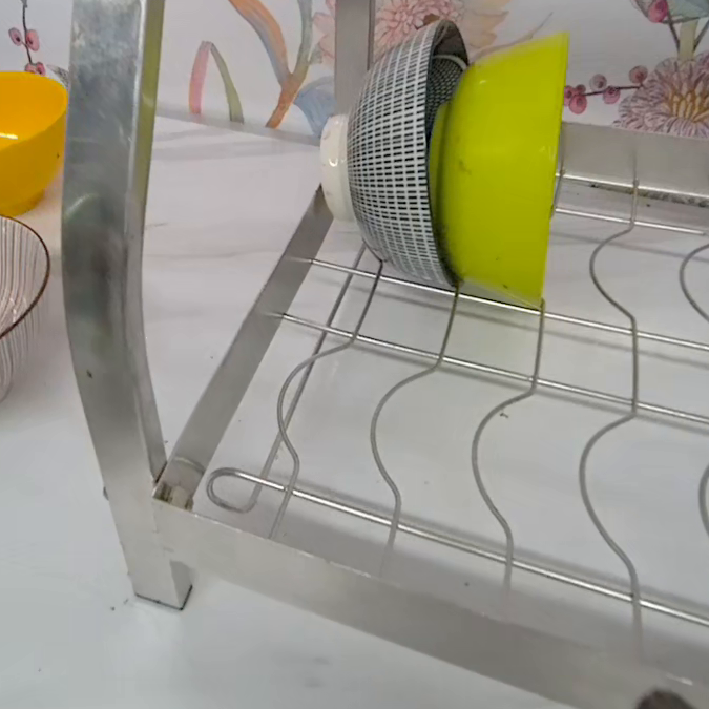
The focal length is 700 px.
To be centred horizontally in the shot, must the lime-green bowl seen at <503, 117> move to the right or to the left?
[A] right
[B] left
B
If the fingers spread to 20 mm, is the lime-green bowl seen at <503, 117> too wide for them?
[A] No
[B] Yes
B
